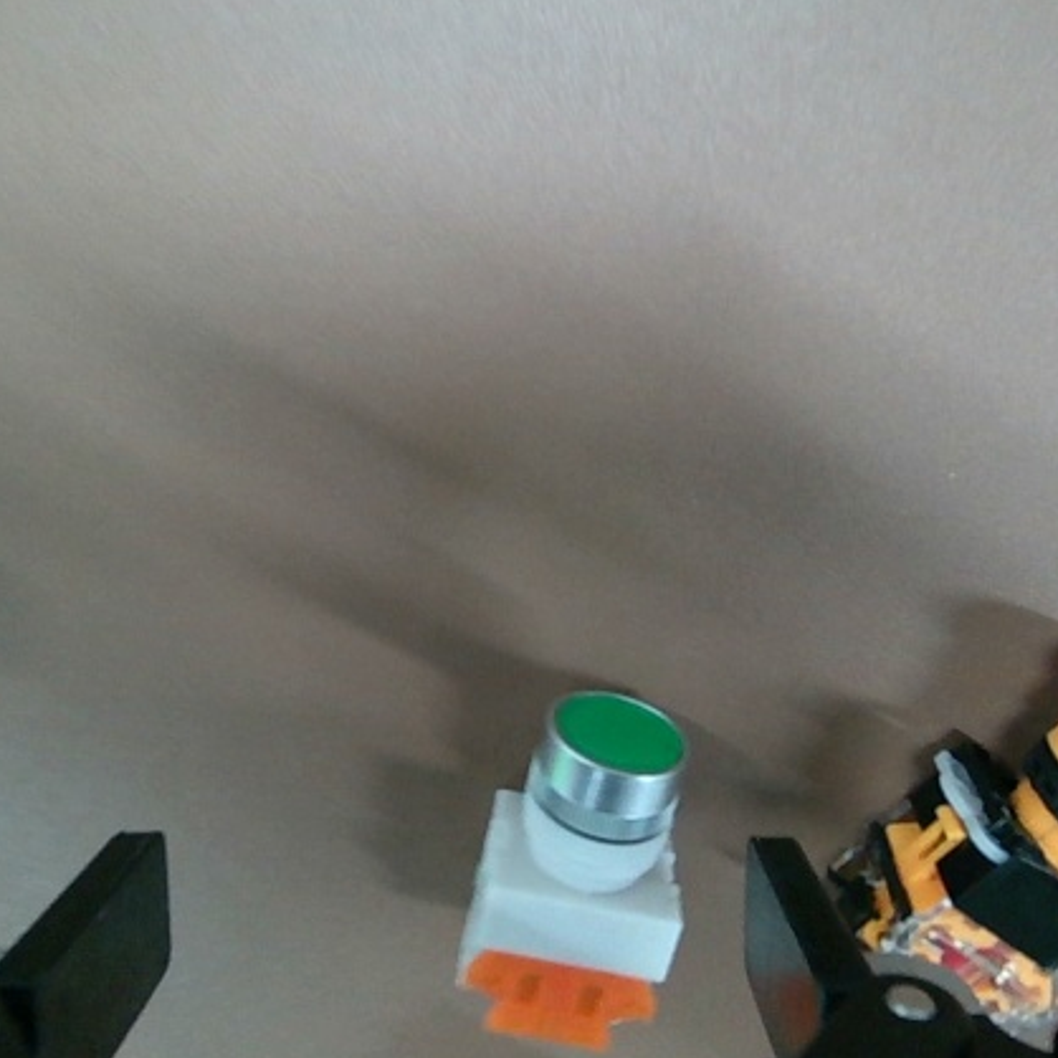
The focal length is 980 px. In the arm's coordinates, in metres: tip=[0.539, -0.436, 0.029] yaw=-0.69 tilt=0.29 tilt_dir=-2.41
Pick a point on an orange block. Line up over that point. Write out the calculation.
Orange block: at (568, 1006)
Spot straight below the gripper: (478, 722)
Offset right in the picture ≈ 0.018 m
Offset up in the picture ≈ -0.044 m
Picture right, in the arm's axes = (cos(yaw), sin(yaw)) = (cos(-0.69), sin(-0.69)) = (0.771, -0.637)
Picture up, in the arm's axes = (-sin(yaw), cos(yaw)) = (0.637, 0.771)
Move = offset right · picture right + offset up · picture up = 0.018 · (0.771, -0.637) + (-0.044) · (0.637, 0.771) = (-0.014, -0.045) m
New position = tip + move = (0.539, -0.436) + (-0.014, -0.045) = (0.525, -0.481) m
Length of the move = √((-0.014)² + (-0.045)²) = 0.047 m
Lined up before the move (within 0.02 m)? 0.047 ≥ 0.02, so no
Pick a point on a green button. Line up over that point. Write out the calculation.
Green button: at (611, 730)
Spot straight below the gripper: (478, 722)
Offset right in the picture ≈ 0.026 m
Offset up in the picture ≈ 0.007 m
Picture right, in the arm's axes = (cos(yaw), sin(yaw)) = (cos(-0.69), sin(-0.69)) = (0.771, -0.637)
Picture up, in the arm's axes = (-sin(yaw), cos(yaw)) = (0.637, 0.771)
Move = offset right · picture right + offset up · picture up = 0.026 · (0.771, -0.637) + 0.007 · (0.637, 0.771) = (0.025, -0.011) m
New position = tip + move = (0.539, -0.436) + (0.025, -0.011) = (0.564, -0.447) m
Length of the move = √(0.025² + (-0.011)²) = 0.027 m
Lined up before the move (within 0.02 m)? 0.027 ≥ 0.02, so no
